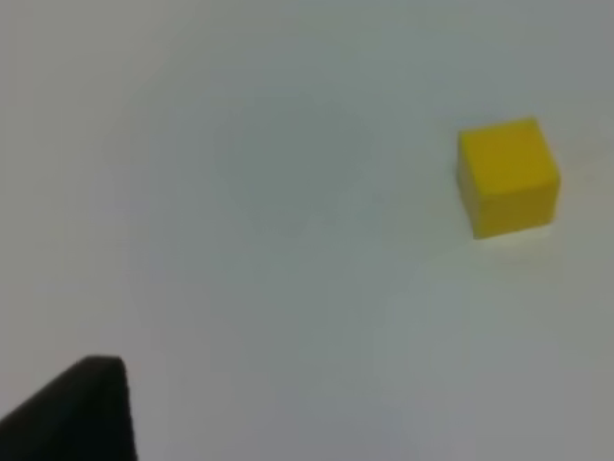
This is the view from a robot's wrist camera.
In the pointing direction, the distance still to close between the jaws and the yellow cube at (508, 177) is 237 mm.
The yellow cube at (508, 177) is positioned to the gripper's right.
